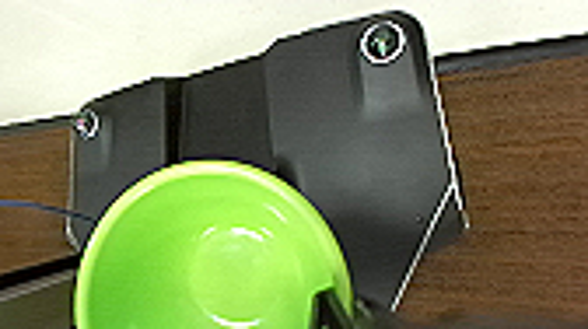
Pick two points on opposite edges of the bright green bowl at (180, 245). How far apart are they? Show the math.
True span ≈ 12.7 cm
Endpoints: (85, 245), (337, 245)
Span in pixels = 337 - 85 = 252 px
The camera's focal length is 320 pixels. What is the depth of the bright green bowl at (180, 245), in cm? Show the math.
Depth = focal length · true span / span in pixels = 320 · 12.7 / 252 = 16.1 cm
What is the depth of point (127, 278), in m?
0.161
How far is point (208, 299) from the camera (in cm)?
16.7
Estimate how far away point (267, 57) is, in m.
0.477
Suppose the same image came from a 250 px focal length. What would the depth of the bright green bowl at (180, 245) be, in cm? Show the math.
Depth = focal length · true span / span in pixels = 250 · 12.7 / 252 = 12.6 cm
